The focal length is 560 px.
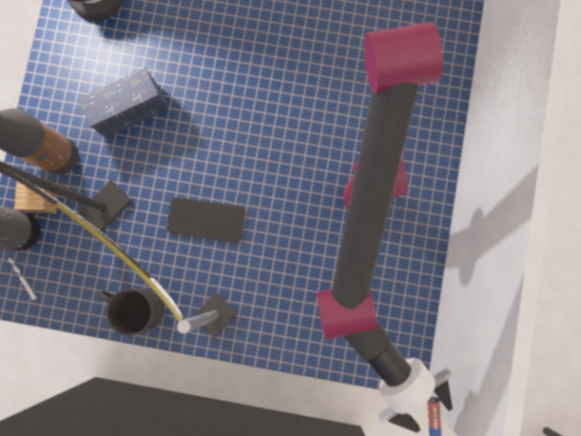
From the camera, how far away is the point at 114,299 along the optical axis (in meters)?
1.00

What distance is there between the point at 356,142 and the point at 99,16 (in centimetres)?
57.3

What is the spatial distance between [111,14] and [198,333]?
663 millimetres

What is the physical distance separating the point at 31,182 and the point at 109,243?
0.449 feet

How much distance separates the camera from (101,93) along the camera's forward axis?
104.1cm

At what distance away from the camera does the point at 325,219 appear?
1093mm

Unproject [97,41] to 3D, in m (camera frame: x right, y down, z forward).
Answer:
(-0.393, -0.359, 1.142)

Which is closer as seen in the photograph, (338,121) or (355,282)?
(355,282)

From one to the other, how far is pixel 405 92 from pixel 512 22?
43.1cm

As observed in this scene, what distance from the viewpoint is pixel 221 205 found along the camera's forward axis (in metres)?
1.09

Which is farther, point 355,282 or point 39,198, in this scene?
point 39,198

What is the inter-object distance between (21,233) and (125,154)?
0.24m

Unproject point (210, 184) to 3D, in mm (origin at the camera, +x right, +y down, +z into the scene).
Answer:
(-158, -67, 1104)

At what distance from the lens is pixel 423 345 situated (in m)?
1.06

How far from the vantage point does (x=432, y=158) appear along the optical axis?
1.10 metres

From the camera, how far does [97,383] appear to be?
183.2 cm

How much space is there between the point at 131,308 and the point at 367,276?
0.54 metres

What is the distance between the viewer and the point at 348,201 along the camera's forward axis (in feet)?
3.48

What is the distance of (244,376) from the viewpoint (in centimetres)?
191.3

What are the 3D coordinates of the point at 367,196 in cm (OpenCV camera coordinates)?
(9.4, -2.6, 67.7)
